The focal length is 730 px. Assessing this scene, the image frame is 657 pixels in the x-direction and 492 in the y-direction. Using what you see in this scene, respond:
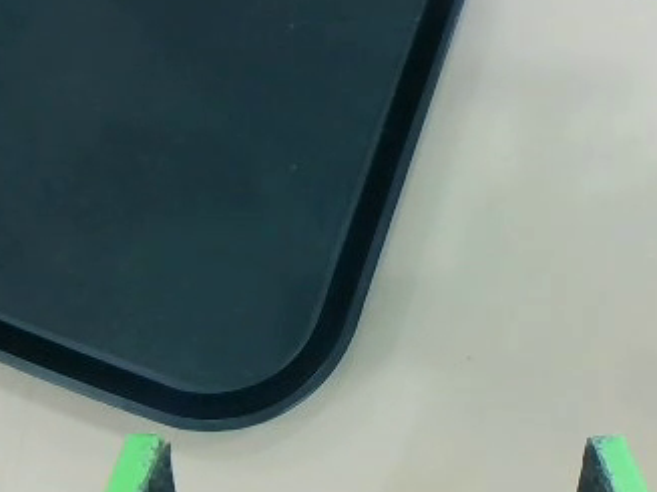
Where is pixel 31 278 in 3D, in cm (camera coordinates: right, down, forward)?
(-12.3, 1.3, 28.2)

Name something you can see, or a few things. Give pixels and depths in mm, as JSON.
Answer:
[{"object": "tray", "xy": [51, 61], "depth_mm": 295}]

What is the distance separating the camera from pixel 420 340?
30.3 cm

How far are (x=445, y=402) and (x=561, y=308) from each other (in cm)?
6.8

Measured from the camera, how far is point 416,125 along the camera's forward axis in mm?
300

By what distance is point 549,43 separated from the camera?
1.077 feet

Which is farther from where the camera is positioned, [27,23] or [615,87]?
[615,87]

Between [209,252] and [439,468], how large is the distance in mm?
132

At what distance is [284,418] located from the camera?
29.2 centimetres

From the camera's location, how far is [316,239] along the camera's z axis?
299 millimetres

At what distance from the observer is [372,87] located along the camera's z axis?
31.1cm

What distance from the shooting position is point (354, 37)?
31.3cm

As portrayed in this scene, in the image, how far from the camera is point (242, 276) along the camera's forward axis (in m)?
0.293

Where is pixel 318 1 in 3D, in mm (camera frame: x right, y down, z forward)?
(-6, -110, 313)

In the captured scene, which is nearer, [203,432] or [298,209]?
[203,432]

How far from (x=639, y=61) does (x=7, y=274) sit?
31.2cm

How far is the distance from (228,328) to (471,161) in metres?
0.128

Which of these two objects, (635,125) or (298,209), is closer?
(298,209)
